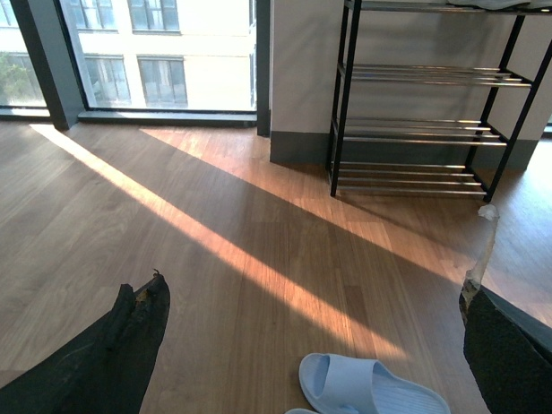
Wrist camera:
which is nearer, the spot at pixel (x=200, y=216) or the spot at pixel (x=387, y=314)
the spot at pixel (x=387, y=314)
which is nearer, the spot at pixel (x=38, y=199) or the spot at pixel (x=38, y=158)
the spot at pixel (x=38, y=199)
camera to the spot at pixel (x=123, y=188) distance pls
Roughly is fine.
approximately 114 cm
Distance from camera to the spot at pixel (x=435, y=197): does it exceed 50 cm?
yep
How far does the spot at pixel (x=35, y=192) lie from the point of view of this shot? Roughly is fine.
approximately 113 cm
